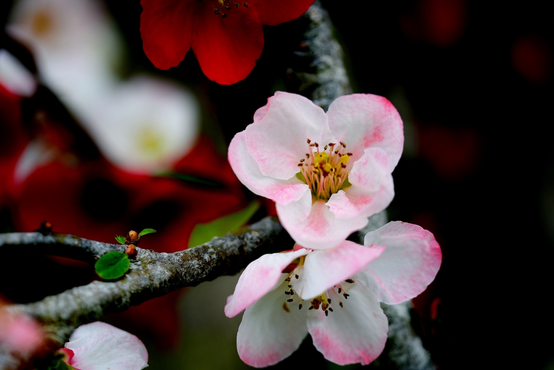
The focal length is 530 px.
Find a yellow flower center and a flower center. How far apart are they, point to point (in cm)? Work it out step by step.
Yellow flower center: at (324, 169), depth ≈ 10.0 cm
Flower center: at (317, 299), depth ≈ 9.8 cm
Offset in the image plane ≈ 2.4 cm
Depth offset = 10.0 - 9.8 = 0.2 cm
Distance = √(offset in the image plane² + depth offset²) = √(2.4² + 0.2²) = 2.4 cm
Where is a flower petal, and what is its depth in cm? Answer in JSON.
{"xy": [317, 224], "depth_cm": 9.2}
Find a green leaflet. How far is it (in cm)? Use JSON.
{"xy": [222, 225], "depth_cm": 13.7}
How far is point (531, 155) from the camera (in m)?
0.186
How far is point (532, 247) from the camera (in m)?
0.179
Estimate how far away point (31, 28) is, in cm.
20.1
